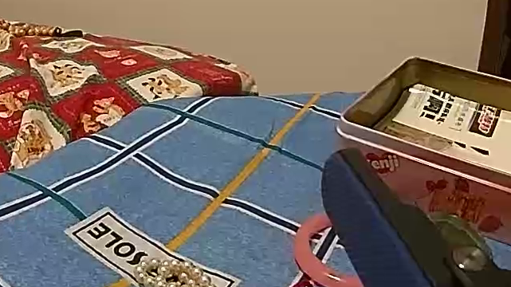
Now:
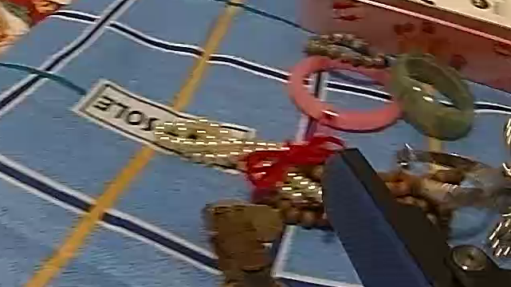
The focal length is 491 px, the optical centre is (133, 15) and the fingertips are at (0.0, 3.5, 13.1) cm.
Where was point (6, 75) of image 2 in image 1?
[16, 188]
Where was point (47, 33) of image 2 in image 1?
[72, 154]
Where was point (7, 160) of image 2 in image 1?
out of view
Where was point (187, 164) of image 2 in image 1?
out of view
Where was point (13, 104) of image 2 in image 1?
[11, 215]
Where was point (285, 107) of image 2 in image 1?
[283, 261]
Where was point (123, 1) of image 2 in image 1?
[157, 132]
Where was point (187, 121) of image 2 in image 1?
[172, 261]
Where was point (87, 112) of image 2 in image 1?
[79, 236]
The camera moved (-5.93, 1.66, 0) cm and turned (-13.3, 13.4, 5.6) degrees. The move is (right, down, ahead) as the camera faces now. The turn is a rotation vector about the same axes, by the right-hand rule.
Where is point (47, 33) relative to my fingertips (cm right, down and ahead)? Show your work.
Same point in image 1: (72, 154)
Lens distortion: small
Corrected for the turn = (72, 154) rotated by (13.3, -13.4, -5.6) degrees = (-37, 51)
Parallax in x = -37 - 47 = -84 px
Pixels from centre = -37 - 133 = -170 px
Depth = (focal length * move right - pixels from centre * move ahead) / parallax = (491 * (-5.93) - (-170) * 0) / (-84) = (-2911.63 - 0) / (-84) = -2911.63 / (-84) = 34.7 cm
Right of the camera ~ -6.2 cm
Down from the camera ~ 1.2 cm
Offset = (right, down, depth) - fingertips = (-6.2, 1.2, 34.7) - (0.0, 3.5, 13.1) = (-6.2, -2.3, 21.6) cm
Between the fingers? no
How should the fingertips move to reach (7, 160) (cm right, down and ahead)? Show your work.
Same point in image 1: out of view, so can't triangulate
Depth ~ 22.6 cm
Right of the camera ~ -6.1 cm
Down from the camera ~ 7.0 cm
Offset = (right, down, depth) - fingertips = (-6.1, 7.0, 22.6) - (0.0, 3.5, 13.1) = (-6.1, 3.5, 9.5) cm
Between the fingers? no
